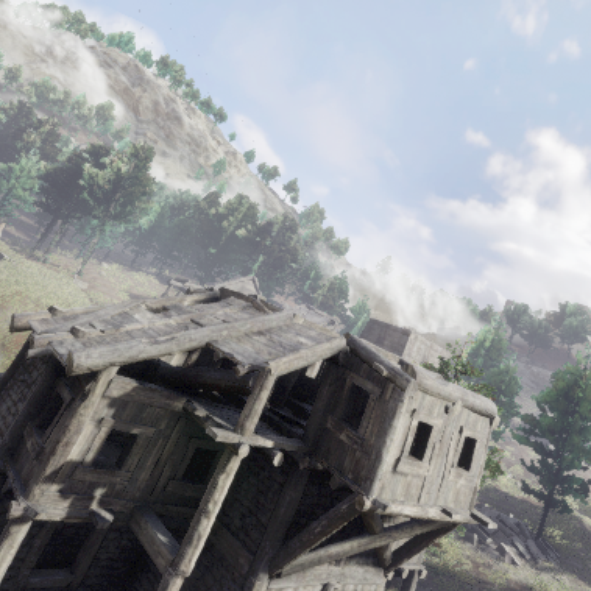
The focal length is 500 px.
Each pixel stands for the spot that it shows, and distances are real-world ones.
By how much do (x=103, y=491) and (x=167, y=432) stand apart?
1807 mm

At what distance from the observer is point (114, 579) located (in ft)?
53.9

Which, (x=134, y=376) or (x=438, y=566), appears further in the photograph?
(x=438, y=566)

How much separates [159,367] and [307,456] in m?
5.16

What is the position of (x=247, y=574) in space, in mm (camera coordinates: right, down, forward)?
(-1022, 6614, 13319)

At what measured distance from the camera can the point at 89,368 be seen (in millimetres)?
12190

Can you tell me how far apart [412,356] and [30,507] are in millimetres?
27261

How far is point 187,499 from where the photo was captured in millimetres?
14646

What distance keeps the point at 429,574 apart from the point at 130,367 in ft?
56.1

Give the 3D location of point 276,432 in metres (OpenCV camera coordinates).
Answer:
(-0.38, 3.60, 14.25)

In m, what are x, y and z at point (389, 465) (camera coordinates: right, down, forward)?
(2.26, 3.88, 12.04)

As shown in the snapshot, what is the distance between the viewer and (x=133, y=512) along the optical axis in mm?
13632

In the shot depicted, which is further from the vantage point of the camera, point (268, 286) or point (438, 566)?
point (268, 286)

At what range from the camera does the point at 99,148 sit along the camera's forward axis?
1983 inches

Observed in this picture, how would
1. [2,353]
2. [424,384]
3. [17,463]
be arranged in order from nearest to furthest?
[424,384], [17,463], [2,353]

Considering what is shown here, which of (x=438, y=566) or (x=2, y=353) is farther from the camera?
(x=2, y=353)

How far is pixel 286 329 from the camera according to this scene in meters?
14.8

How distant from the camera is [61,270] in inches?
1942

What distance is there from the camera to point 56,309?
16049 millimetres

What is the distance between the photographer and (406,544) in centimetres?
1559

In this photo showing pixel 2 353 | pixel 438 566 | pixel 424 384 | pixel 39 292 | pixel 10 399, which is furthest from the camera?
pixel 39 292

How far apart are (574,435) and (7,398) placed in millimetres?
28101

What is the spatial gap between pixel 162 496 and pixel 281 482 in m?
3.10
